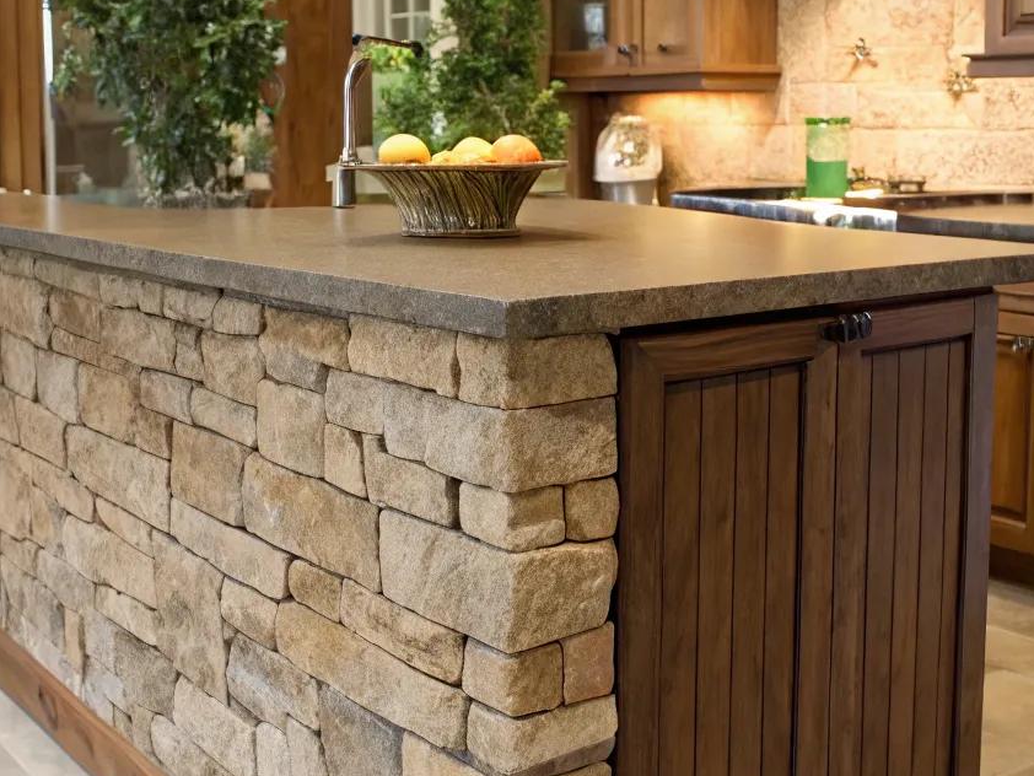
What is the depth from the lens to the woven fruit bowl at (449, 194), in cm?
220.1
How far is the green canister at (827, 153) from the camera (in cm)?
463.3
